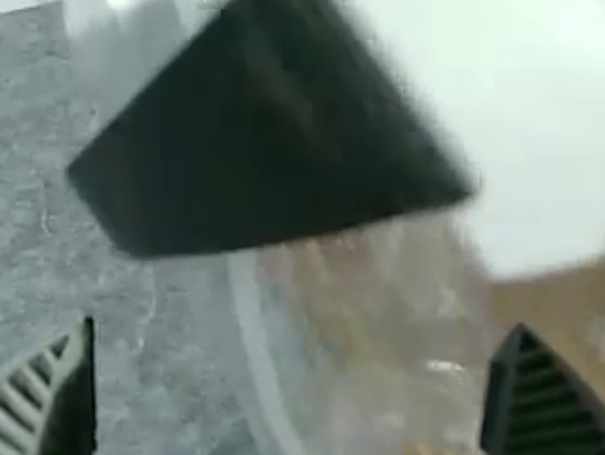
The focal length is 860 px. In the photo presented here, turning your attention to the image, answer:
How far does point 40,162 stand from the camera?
0.326m

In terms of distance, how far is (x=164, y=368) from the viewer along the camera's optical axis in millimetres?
271

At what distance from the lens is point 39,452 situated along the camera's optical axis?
9.5 cm

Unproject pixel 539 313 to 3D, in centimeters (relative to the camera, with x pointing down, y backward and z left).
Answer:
(2.7, -28.9, -7.5)

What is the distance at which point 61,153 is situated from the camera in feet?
1.086

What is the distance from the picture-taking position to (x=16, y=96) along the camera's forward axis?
353 mm

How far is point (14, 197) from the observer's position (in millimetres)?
315

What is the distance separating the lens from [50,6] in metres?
0.398

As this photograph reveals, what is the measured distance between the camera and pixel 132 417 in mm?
259

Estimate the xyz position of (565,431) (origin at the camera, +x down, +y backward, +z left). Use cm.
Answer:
(2.4, -10.6, -3.0)

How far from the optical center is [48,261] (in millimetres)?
295

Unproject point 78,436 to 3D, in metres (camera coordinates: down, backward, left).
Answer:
(0.028, -0.112, 0.029)
